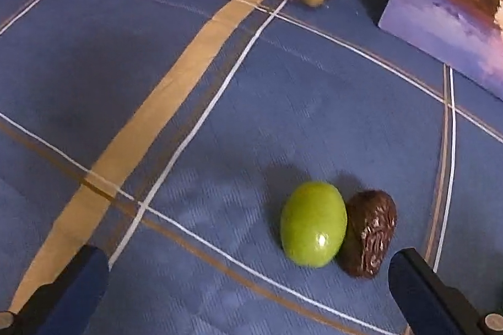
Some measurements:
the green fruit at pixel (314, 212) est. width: 39 mm
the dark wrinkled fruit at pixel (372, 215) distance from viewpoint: 193 mm
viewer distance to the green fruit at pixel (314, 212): 185 mm
